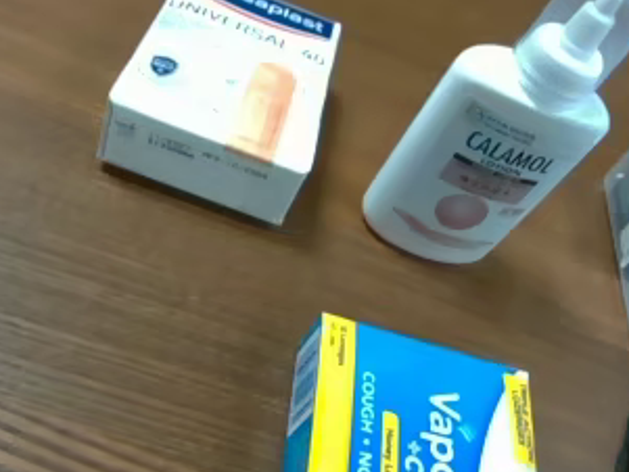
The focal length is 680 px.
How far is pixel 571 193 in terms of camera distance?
1.230 feet

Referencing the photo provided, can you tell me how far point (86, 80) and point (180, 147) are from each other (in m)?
0.08

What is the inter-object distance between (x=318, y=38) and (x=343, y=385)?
0.539ft

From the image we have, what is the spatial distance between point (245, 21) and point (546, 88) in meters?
0.14

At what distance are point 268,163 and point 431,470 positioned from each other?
0.12m

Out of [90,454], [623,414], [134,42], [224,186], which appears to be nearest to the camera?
[90,454]

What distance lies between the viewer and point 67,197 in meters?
0.26

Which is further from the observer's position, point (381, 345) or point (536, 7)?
point (536, 7)

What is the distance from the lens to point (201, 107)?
0.26m

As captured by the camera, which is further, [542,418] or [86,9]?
[86,9]

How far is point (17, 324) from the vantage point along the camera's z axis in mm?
222

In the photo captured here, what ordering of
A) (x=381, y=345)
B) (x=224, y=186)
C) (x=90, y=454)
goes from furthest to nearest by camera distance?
(x=224, y=186), (x=381, y=345), (x=90, y=454)

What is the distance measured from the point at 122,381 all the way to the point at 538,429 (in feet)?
0.53

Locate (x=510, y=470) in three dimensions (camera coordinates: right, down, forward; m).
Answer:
(0.062, 0.074, 0.220)

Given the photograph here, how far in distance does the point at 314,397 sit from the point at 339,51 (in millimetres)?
226

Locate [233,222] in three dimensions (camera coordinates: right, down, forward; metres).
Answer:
(-0.034, -0.006, 0.280)

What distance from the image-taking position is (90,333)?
230mm

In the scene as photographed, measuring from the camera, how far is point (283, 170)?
25.7 cm

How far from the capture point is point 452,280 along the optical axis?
305 millimetres

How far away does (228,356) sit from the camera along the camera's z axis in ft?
0.80

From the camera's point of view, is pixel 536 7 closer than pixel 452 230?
No

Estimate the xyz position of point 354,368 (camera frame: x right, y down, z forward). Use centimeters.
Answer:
(1.3, 4.3, 22.4)

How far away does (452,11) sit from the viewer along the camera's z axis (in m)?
0.45
